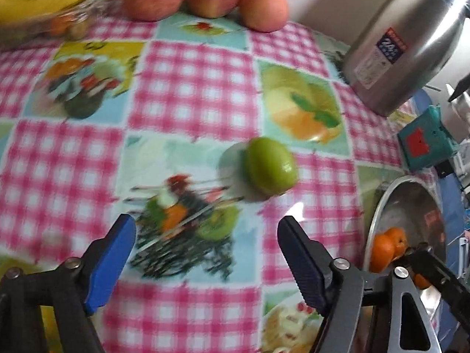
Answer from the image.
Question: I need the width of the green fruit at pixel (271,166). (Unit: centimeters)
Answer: About 4.0 centimeters

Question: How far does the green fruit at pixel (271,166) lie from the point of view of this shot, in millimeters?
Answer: About 165 millimeters

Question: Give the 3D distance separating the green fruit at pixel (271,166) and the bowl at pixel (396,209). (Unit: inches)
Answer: About 8.2 inches

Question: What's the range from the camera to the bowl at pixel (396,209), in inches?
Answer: About 8.1 inches

